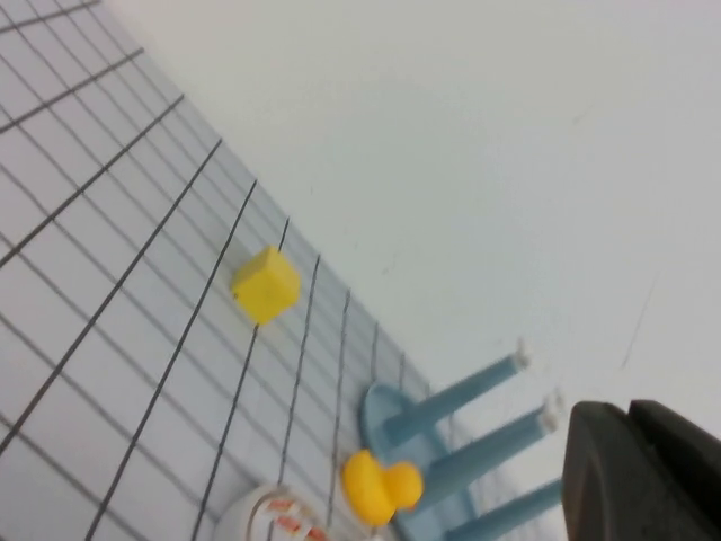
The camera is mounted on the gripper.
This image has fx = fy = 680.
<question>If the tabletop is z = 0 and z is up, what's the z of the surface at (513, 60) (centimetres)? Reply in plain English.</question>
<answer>It's 25.6 centimetres up.</answer>
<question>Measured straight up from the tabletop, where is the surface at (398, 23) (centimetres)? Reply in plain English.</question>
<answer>It's 19.0 centimetres up.</answer>
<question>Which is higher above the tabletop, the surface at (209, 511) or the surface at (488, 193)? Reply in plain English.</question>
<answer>The surface at (488, 193) is higher.</answer>
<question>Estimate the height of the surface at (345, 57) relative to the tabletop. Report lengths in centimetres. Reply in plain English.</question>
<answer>It's 13.6 centimetres up.</answer>
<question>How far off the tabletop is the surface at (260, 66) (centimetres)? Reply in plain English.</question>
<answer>Its height is 7.1 centimetres.</answer>
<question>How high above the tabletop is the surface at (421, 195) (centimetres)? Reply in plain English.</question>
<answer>Its height is 11.8 centimetres.</answer>
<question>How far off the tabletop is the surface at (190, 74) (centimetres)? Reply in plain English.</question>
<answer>It's 1.6 centimetres up.</answer>
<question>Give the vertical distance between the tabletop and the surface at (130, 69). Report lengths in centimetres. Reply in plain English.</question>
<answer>Its height is 0.0 centimetres.</answer>
